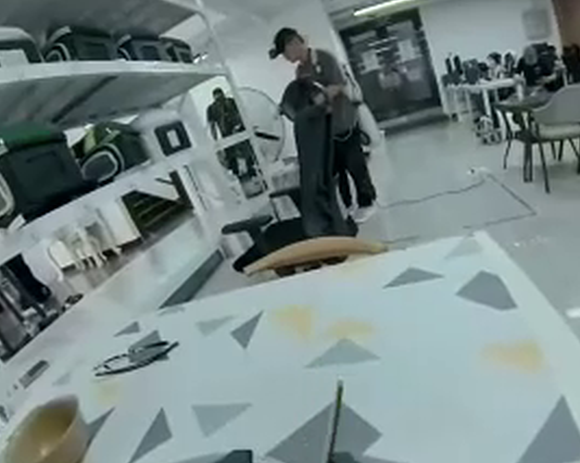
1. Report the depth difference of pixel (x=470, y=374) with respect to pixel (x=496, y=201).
roughly -202.5 cm
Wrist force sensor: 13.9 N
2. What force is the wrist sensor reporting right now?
The wrist force sensor reads 13.9 N.
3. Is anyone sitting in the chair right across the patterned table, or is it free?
The chair is free, with nobody sitting in it.
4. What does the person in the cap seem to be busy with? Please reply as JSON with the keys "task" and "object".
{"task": "holding up and handling a garment", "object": "dark piece of clothing or fabric"}
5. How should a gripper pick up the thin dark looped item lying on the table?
Pinch it gently, without bending it.
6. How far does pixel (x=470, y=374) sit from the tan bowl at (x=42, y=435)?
roughly 48.3 cm
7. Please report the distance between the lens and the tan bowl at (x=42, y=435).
roughly 29.8 cm
